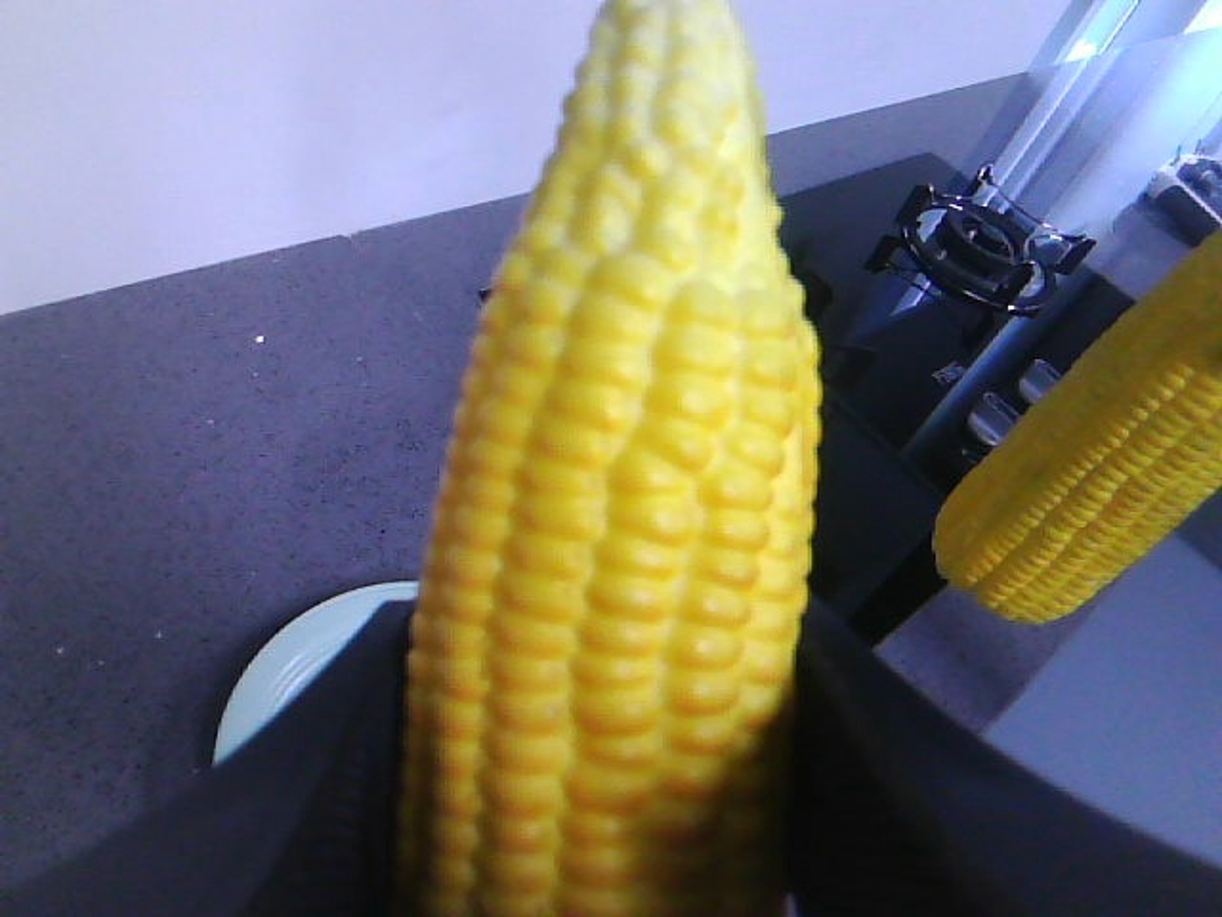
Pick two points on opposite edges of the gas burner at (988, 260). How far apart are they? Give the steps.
Actual size ≈ 17.7 cm
Edges: (907, 201), (1043, 300)
Size in the image = √((1043 - 907)² + (300 - 201)²) = 168 px
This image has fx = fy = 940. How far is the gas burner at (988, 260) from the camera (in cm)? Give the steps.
Depth = focal length × actual size / size in the image = 940 × 17.7 / 168 = 99.0 cm
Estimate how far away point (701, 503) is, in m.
0.089
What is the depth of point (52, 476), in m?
0.553
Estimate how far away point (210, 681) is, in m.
0.500
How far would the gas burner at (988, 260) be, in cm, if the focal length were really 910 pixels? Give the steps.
Depth = focal length × actual size / size in the image = 910 × 17.7 / 168 = 95.9 cm
